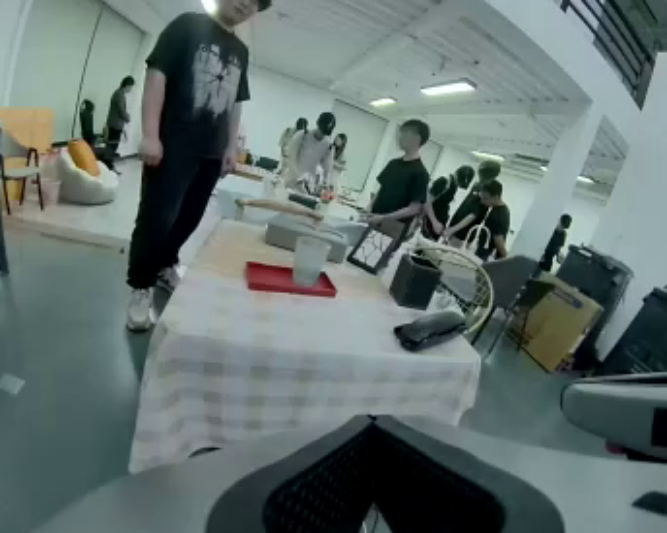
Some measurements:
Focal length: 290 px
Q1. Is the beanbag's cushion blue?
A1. No, the cushion on the white beanbag is orange.

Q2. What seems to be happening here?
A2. A robot or gripper seems to be facing a table of household objects, perhaps for a handling task, while people stand around the room.

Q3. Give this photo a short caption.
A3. Gripper's view of a busy workspace

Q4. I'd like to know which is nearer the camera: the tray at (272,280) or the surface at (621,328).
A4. the tray at (272,280)

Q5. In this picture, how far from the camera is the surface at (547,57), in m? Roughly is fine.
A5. 1.7 m

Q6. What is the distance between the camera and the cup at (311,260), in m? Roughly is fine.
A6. 0.6 m

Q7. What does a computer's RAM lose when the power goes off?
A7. The data stored in it

